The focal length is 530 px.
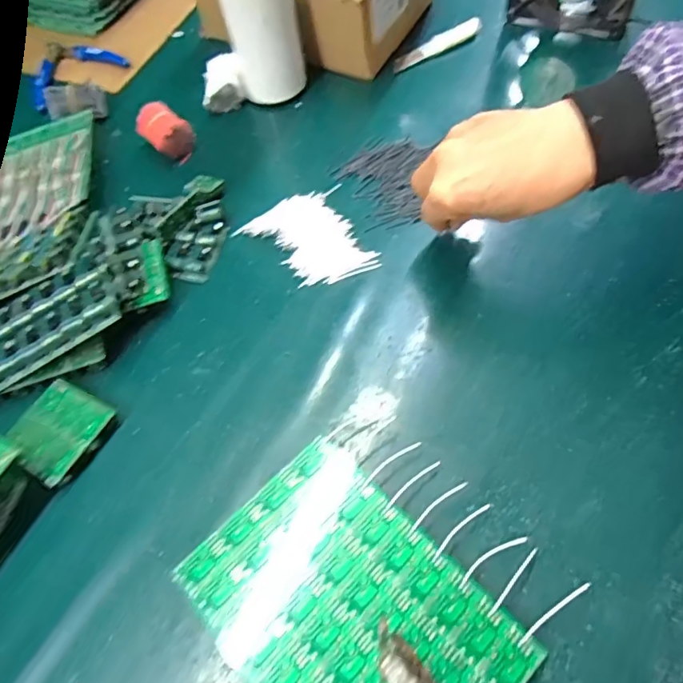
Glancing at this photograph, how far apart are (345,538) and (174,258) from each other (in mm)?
264

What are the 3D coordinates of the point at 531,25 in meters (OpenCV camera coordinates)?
(0.197, -0.328, 0.546)

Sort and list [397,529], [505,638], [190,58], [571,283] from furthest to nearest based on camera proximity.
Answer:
[190,58]
[571,283]
[397,529]
[505,638]

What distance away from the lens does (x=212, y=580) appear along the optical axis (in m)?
0.299

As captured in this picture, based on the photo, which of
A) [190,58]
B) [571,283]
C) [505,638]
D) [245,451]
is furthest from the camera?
[190,58]

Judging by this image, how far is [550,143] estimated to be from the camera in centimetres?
29.9

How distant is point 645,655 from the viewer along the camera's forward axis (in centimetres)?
27.1

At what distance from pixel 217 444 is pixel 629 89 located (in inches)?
12.69

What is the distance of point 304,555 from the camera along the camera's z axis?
301mm

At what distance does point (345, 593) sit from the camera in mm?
289

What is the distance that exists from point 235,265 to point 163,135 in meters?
0.158

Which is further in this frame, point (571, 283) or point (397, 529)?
point (571, 283)

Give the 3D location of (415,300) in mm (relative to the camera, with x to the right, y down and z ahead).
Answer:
(56, -31, 397)

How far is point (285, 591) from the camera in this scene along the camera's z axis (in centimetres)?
29.2

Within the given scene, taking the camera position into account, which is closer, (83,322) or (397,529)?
(397,529)

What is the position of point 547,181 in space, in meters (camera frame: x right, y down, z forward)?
(0.120, -0.093, 0.308)

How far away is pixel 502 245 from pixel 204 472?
0.945ft

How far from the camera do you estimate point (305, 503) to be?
316 millimetres

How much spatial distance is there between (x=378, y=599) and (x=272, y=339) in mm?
192

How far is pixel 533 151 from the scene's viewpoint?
0.993ft

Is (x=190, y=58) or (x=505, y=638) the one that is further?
(x=190, y=58)

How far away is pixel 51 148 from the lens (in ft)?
1.590

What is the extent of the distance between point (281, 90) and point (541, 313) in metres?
0.353
